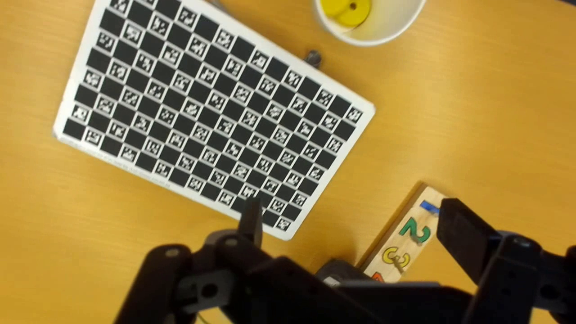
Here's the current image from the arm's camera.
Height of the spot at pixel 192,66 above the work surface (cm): 1.6
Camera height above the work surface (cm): 37.9
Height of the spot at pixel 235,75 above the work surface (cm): 1.7
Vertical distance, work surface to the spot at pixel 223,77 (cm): 1.7
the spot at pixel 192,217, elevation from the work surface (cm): 0.0
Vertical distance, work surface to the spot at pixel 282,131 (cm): 1.5
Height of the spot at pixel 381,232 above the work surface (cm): 0.0
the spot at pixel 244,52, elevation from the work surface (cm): 1.9
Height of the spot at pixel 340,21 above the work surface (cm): 1.6
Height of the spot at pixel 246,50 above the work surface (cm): 1.9
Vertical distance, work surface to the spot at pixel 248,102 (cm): 1.6
